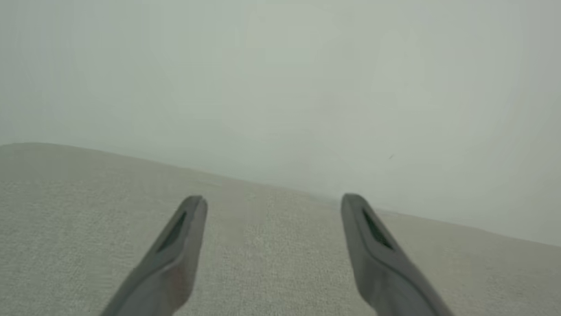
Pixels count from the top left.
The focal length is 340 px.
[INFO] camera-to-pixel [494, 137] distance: 742 millimeters
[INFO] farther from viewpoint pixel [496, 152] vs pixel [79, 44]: Pixel [496, 152]
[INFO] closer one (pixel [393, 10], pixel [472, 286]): Pixel [472, 286]
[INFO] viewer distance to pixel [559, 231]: 869 millimeters
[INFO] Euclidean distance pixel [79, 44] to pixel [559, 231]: 1184 millimeters
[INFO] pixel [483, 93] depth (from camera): 698 millimeters
